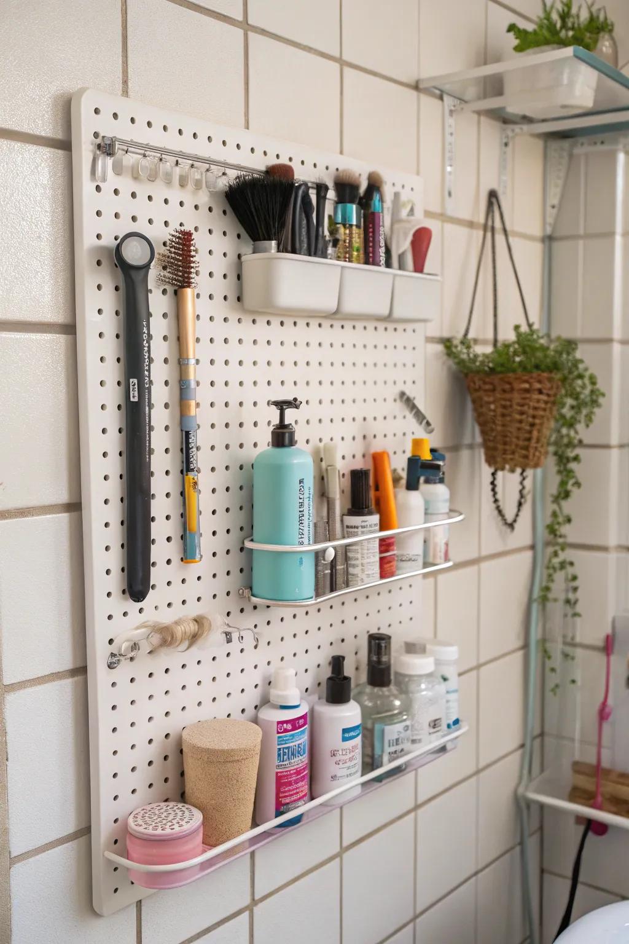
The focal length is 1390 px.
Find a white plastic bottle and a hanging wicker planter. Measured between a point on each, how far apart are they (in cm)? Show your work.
White plastic bottle: pixel (282, 750), depth ≈ 125.9 cm
Hanging wicker planter: pixel (508, 394), depth ≈ 149.5 cm
Difference in the image plane ≈ 41.1 cm
Depth difference = 149.5 − 125.9 = 23.6 cm
Distance = √(difference in the image plane² + depth difference²) = √(41.1² + 23.6²) = 47.4 cm
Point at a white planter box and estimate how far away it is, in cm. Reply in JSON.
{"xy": [336, 288], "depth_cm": 129.7}
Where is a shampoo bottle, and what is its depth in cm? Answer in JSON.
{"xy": [282, 514], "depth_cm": 124.0}
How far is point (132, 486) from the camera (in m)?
1.163
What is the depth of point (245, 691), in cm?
129.7
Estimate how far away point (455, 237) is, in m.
1.575
